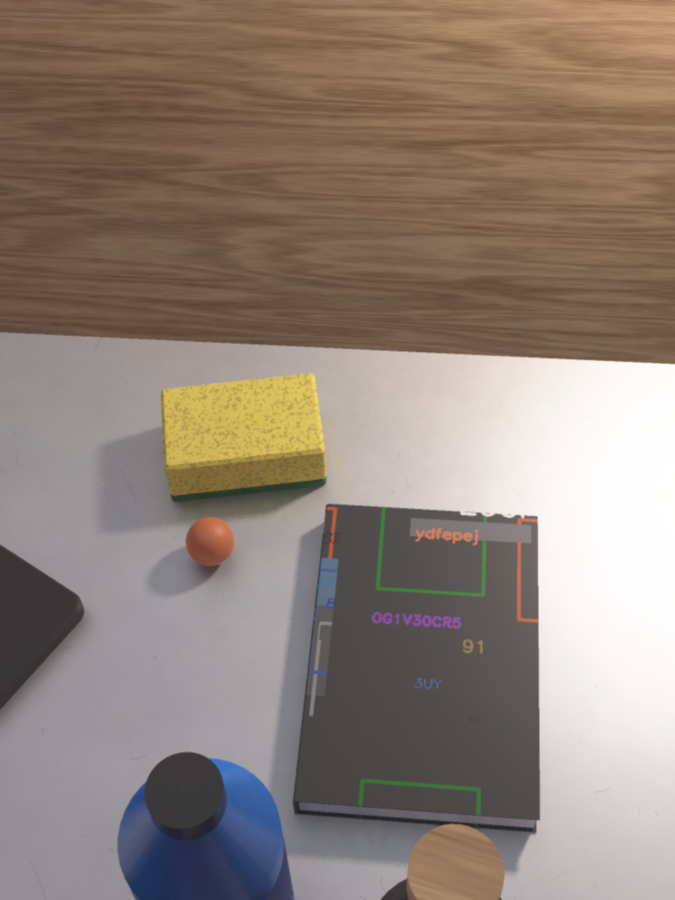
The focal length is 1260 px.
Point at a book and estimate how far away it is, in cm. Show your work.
Location: (424, 670)
Edge pixels: (415, 823), (439, 510)
Size in pixels = sqrt((439 - 415)^2 + (823 - 510)^2) = 314 px
Physical size: about 17.8 cm
Depth = focal length * physical size / size in pixels = 1260 * 17.8 / 314 = 71.4 cm
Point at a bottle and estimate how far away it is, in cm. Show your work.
Location: (203, 834)
Edge pixels: (119, 825), (280, 825)
Size in pixels = 280 - 119 = 161 px
Physical size: about 6.6 cm
Depth = focal length * physical size / size in pixels = 1260 * 6.6 / 161 = 51.7 cm
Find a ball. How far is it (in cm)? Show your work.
Location: (209, 541)
Edge pixels: (192, 558), (226, 524)
Size in pixels = sqrt((226 - 192)^2 + (558 - 524)^2) = 48 px
Physical size: about 2.7 cm
Depth = focal length * physical size / size in pixels = 1260 * 2.7 / 48 = 70.9 cm
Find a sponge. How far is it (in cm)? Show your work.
Location: (243, 438)
Edge pixels: (163, 446), (321, 428)
Size in pixels = sqrt((321 - 163)^2 + (446 - 428)^2) = 159 px
Physical size: about 9.3 cm
Depth = focal length * physical size / size in pixels = 1260 * 9.3 / 159 = 73.7 cm
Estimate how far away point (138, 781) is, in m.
0.651
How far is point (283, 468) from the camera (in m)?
0.738
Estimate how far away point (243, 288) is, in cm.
114.2
